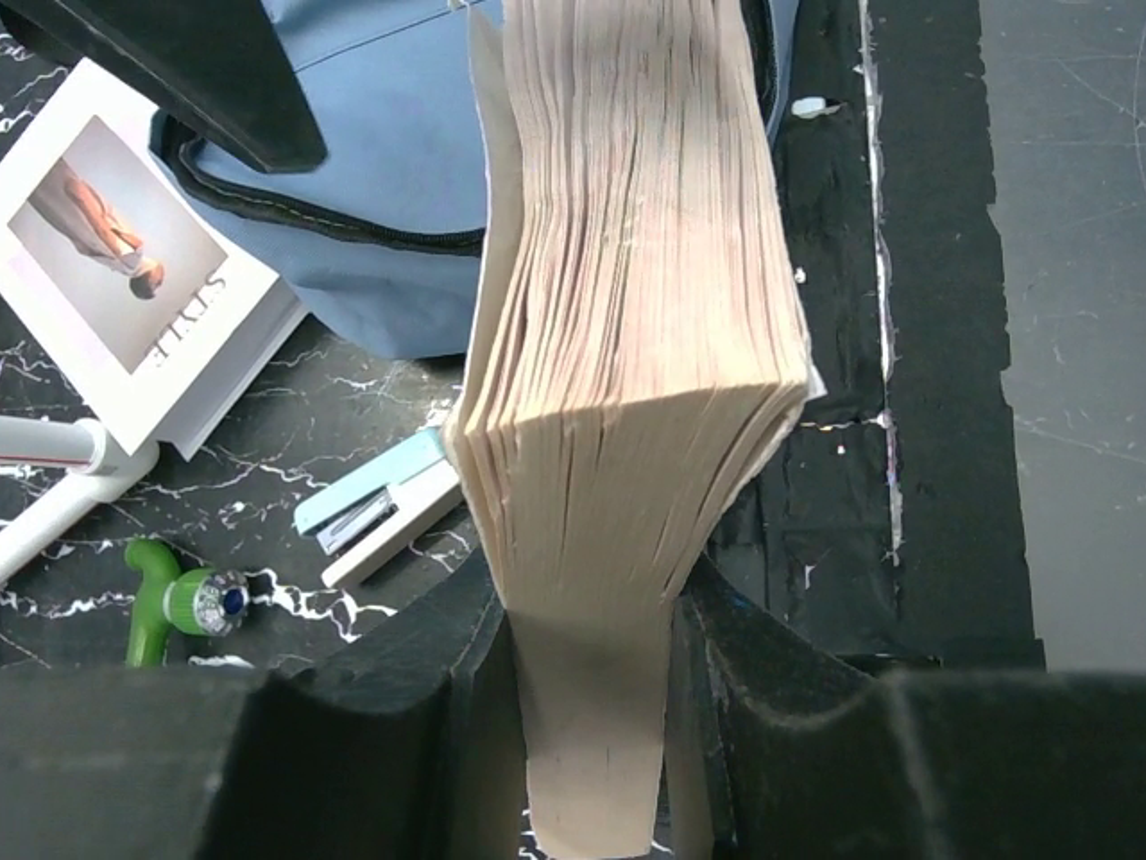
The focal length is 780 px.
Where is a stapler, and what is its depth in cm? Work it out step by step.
Pixel: (396, 493)
Edge pixels: (358, 470), (404, 546)
Apparent size = sqrt((404 - 358)^2 + (546 - 470)^2) = 89 px
True size ≈ 4.8 cm
Distance from the camera = focal length * true size / apparent size = 780 * 4.8 / 89 = 42.1 cm
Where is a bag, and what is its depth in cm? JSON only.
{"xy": [366, 228], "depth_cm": 31.1}
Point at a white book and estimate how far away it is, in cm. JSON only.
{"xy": [154, 309], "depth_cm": 44.7}
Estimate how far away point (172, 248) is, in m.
0.448
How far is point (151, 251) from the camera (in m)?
0.453
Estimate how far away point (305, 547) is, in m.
0.452
